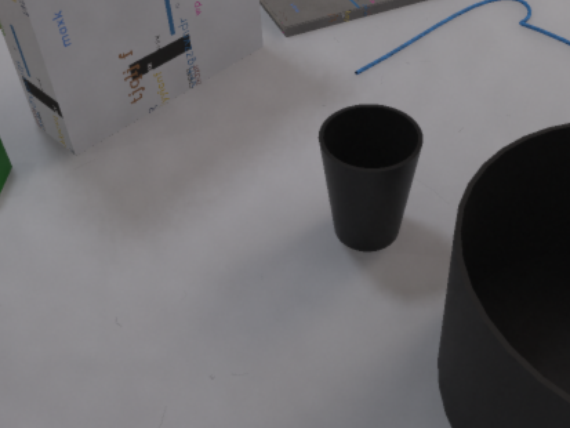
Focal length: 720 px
**Which lies at a shorter distance from the camera: the surface at (476, 315) or the surface at (97, 256)?**
the surface at (476, 315)

**Checking: how far is the cup @ (369, 191) from my camera right now? Roughly is fine. Write numbers in words.**
forty-four centimetres

**What's the camera depth reading for the surface at (483, 176)? Roughly is fine. Write numbers in words.**
thirty-eight centimetres

**Which one's nearer, the surface at (469, 151) or the surface at (68, 427)?**
the surface at (68, 427)

**How much farther than the surface at (61, 298) is the surface at (233, 20) from the camera? Roughly is fine. Write numbers in words.**
fourteen centimetres

